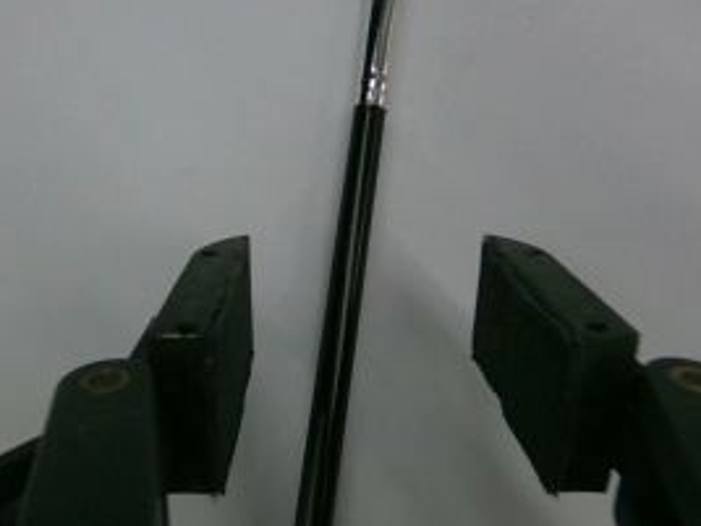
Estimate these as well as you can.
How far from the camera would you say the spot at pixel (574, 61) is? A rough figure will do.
6 inches.
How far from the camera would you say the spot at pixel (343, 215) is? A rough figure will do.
5 inches.
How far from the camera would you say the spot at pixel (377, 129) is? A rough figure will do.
5 inches.
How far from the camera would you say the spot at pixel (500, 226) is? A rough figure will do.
5 inches.
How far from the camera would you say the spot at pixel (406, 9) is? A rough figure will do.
6 inches.
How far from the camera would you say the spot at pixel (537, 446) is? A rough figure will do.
3 inches.
